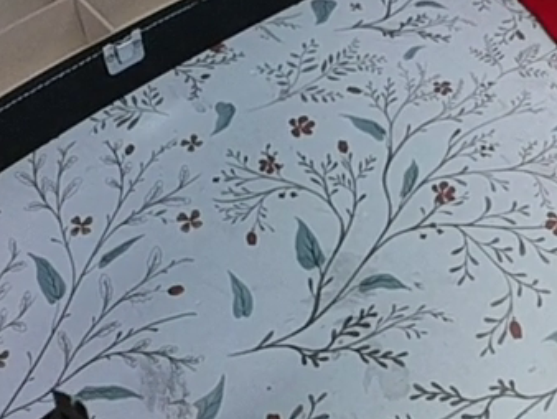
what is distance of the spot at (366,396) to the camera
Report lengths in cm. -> 25 centimeters, roughly.
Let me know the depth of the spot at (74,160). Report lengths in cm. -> I'd say 33 centimeters.
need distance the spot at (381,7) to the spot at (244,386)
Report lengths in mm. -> ~302 millimeters
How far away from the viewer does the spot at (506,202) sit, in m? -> Depth: 0.31 meters.
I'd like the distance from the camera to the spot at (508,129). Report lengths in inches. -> Close to 14 inches.
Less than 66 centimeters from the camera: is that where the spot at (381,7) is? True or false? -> true
